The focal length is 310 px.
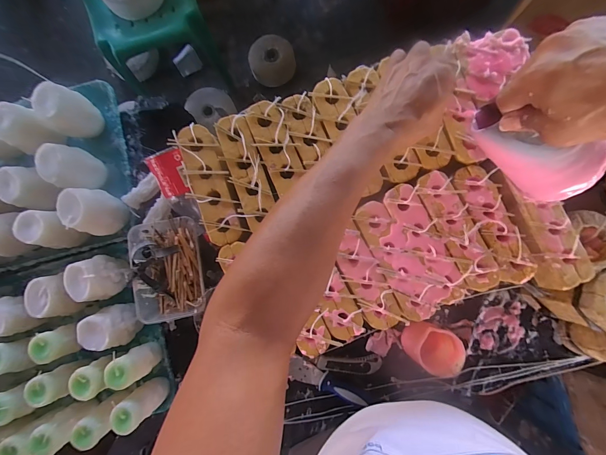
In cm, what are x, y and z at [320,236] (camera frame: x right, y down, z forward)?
(1.6, 0.8, 27.9)

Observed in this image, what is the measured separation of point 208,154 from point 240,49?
125.8 cm

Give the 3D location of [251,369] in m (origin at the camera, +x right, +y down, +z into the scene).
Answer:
(-0.036, 0.098, 0.213)

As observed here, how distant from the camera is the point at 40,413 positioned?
627mm

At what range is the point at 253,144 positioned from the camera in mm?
407

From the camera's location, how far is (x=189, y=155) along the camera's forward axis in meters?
0.405

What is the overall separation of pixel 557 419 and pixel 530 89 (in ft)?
3.484

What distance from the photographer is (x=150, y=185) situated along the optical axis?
0.597 meters

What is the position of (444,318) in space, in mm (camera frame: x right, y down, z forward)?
(276, 177, 600)

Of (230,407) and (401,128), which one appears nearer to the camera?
(230,407)

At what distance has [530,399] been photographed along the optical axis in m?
1.001

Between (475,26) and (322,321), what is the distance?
1647mm

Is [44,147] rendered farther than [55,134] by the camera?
No

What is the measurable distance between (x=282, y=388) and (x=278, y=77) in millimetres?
1377

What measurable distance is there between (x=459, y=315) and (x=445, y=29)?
1367mm

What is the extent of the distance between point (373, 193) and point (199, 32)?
3.268 feet

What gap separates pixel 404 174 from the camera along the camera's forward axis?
0.409 m

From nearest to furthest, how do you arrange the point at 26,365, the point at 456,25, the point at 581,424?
the point at 26,365 < the point at 581,424 < the point at 456,25

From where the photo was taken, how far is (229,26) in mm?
1399

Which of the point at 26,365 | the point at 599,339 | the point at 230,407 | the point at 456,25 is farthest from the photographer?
the point at 456,25

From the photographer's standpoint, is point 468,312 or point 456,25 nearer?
point 468,312

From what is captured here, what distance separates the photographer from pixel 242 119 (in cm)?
40.5

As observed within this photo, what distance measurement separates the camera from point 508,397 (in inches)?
39.63
